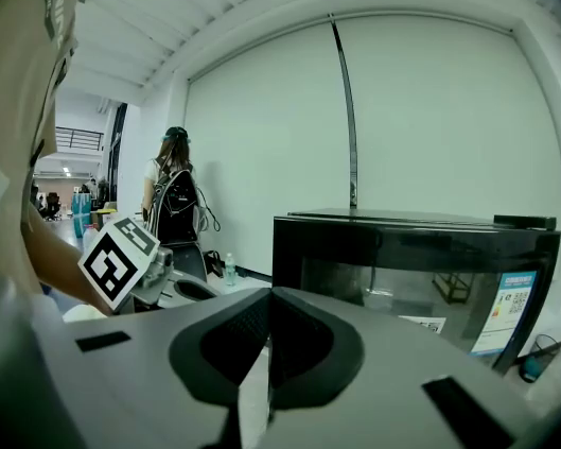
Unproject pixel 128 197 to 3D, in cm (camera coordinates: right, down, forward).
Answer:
(-245.6, -38.0, 195.4)

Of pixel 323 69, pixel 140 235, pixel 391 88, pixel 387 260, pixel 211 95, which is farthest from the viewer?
pixel 211 95

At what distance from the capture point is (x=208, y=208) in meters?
1.371

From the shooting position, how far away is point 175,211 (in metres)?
0.852

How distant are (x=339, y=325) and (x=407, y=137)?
3.529 feet

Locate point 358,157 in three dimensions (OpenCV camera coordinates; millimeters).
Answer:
(470, -388, 851)

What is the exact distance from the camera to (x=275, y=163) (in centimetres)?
104.7

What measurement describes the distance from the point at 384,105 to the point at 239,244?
1404mm

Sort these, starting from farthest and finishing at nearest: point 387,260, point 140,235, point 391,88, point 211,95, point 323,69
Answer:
point 211,95, point 323,69, point 391,88, point 140,235, point 387,260

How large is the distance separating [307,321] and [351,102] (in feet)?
3.797

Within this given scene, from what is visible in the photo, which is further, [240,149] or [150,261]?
[240,149]

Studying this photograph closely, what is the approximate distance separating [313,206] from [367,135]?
544 mm

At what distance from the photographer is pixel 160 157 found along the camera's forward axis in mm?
844

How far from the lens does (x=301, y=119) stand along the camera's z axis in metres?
0.924

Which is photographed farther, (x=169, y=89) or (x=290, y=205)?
(x=169, y=89)

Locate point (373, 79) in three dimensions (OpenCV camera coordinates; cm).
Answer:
(60.7, -89.6, 69.6)

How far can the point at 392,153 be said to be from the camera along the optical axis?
75.5 centimetres

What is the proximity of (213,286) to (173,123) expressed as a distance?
5.717 feet

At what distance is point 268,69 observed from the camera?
0.951 m

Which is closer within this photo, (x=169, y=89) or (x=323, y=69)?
(x=323, y=69)

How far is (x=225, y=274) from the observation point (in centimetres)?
131.8

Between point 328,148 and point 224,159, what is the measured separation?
84.8cm

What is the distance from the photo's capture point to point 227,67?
111.1 centimetres
